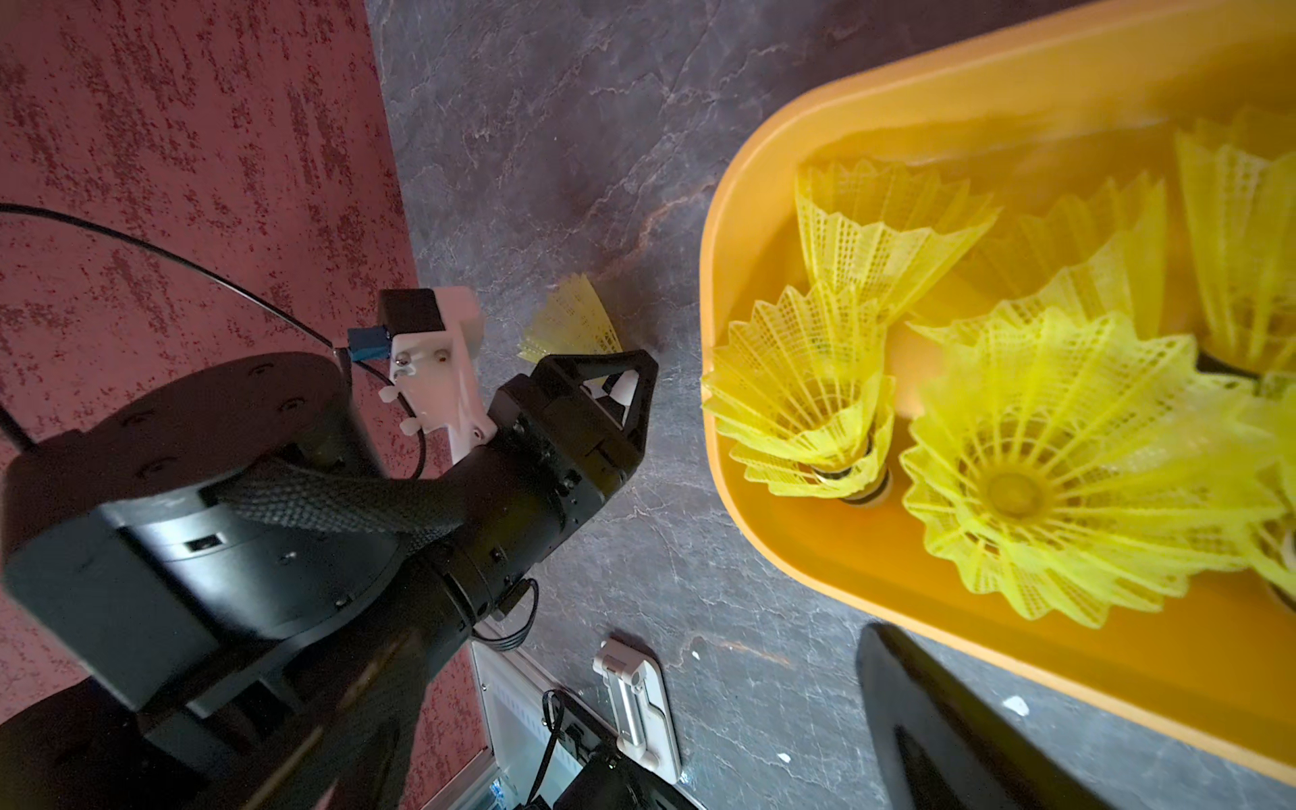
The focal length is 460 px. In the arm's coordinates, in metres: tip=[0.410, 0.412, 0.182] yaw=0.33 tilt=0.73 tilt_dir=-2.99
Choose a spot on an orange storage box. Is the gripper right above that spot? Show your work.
Orange storage box: pixel (1050, 105)
Going straight down, the gripper lands at: (821, 477)
Gap right in the picture ≈ 0.035 m
Gap up in the picture ≈ 0.111 m
Picture right, in the arm's axes = (cos(yaw), sin(yaw)) = (cos(0.33), sin(0.33)) = (0.946, 0.324)
Picture up, in the arm's axes = (-sin(yaw), cos(yaw)) = (-0.324, 0.946)
Move = gap right · picture right + gap up · picture up = 0.035 · (0.946, 0.324) + 0.111 · (-0.324, 0.946) = (-0.003, 0.116) m
New position = tip + move = (0.410, 0.412) + (-0.003, 0.116) = (0.407, 0.528) m
Distance to move = √((-0.003)² + 0.116²) = 0.116 m
Lined up (within 0.02 m)? 0.116 ≥ 0.02, so no
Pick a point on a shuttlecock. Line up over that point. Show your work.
Shuttlecock: pixel (1082, 465)
Going straight down, the gripper lands at: (821, 477)
Gap right in the picture ≈ 0.064 m
Gap up in the picture ≈ 0.020 m
Picture right, in the arm's axes = (cos(yaw), sin(yaw)) = (cos(0.33), sin(0.33)) = (0.946, 0.324)
Picture up, in the arm's axes = (-sin(yaw), cos(yaw)) = (-0.324, 0.946)
Move = gap right · picture right + gap up · picture up = 0.064 · (0.946, 0.324) + 0.020 · (-0.324, 0.946) = (0.054, 0.040) m
New position = tip + move = (0.410, 0.412) + (0.054, 0.040) = (0.464, 0.452) m
Distance to move = √(0.054² + 0.040²) = 0.067 m
Lined up before moving (within 0.02 m)? 0.067 ≥ 0.02, so no
